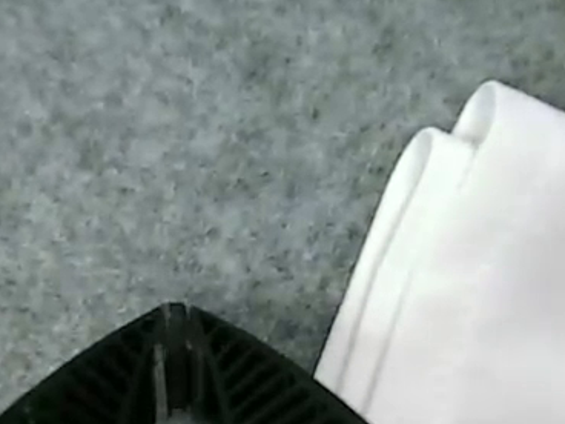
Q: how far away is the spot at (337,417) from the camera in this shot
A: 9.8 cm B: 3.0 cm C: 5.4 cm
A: A: 9.8 cm
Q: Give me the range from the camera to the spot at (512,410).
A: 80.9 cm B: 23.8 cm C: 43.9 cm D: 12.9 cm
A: D: 12.9 cm
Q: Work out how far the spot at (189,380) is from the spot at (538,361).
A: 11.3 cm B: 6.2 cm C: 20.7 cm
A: B: 6.2 cm
